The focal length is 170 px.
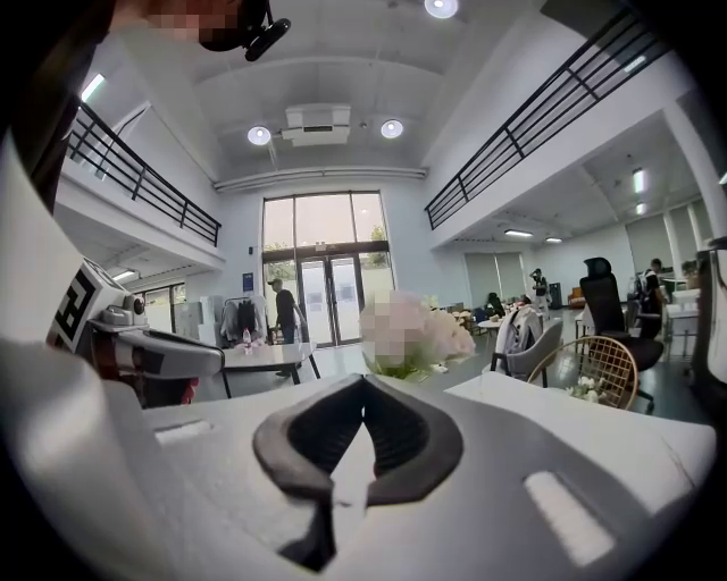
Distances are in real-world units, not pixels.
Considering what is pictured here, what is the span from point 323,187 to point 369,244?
2.106 metres

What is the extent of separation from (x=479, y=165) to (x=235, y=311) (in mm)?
6165

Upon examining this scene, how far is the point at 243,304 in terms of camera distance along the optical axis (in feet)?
11.568

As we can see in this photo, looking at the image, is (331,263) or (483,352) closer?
(483,352)

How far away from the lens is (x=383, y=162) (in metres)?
4.291

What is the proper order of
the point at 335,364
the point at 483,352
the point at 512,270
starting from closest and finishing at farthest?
the point at 483,352 → the point at 335,364 → the point at 512,270

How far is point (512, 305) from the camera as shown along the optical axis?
471.4cm

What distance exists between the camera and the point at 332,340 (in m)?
4.280

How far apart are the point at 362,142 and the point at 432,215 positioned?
284.1cm

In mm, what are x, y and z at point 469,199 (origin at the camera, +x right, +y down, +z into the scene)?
(2253, -1939, 3091)

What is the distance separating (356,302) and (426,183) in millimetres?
4126

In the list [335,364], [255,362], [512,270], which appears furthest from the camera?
[512,270]

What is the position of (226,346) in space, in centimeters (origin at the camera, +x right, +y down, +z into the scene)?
(-319.8, 133.2, 323.5)

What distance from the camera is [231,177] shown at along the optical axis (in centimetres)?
364.8

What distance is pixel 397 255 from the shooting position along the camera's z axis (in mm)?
4443

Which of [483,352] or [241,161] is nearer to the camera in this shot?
[483,352]

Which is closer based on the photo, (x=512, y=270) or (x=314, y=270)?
(x=314, y=270)

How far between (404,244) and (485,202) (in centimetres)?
227.3

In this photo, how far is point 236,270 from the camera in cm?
373.3

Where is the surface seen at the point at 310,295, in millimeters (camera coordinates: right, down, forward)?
(-1390, 162, 4301)

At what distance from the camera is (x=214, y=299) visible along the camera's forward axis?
3.334 metres

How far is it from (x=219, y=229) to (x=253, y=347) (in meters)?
4.166

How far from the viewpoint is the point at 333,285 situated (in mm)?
4401
